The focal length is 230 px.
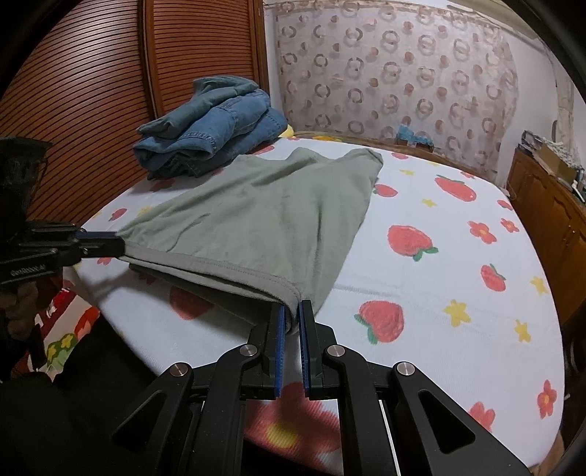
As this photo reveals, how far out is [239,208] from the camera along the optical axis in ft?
0.76

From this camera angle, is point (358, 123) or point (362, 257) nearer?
point (362, 257)

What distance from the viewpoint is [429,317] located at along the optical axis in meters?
0.14

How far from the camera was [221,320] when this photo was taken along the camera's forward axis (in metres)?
0.16

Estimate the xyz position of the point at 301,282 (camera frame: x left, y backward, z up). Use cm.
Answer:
(-0.8, -15.7, -1.9)

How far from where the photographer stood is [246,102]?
1.127 ft

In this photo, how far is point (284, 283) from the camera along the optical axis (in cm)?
12.8

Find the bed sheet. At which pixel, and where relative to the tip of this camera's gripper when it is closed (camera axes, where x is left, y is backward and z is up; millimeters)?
(439,293), offset (-114, -22, 6)

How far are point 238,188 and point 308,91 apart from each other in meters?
2.21

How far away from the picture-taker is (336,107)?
6.081ft

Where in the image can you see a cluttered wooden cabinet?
[549,204]

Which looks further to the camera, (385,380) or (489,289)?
(489,289)

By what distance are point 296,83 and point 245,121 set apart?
6.950ft

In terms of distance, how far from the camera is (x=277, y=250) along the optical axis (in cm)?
18.1

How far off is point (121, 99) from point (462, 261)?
1.02 m

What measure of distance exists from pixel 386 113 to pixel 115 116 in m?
1.99

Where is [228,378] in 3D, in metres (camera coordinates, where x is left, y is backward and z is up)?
(0.019, -0.064, -0.039)

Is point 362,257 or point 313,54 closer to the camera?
point 362,257

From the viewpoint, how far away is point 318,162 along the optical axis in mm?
311
